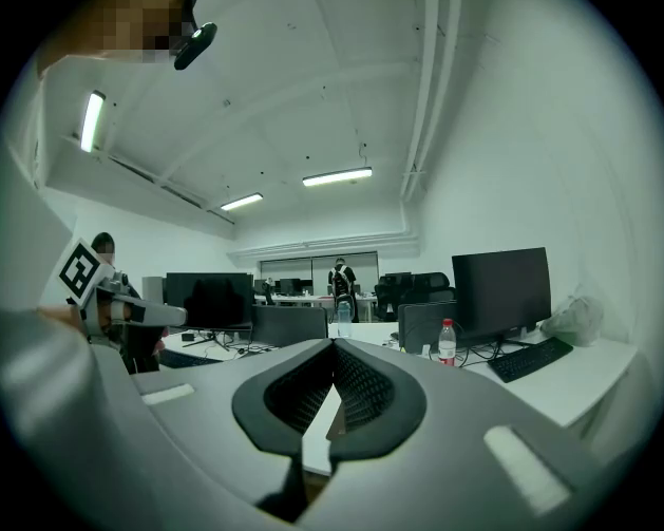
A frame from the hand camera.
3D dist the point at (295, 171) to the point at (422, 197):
2.76 meters
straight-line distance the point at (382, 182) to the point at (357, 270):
2.23 meters
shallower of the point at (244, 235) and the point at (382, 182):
The point at (382, 182)
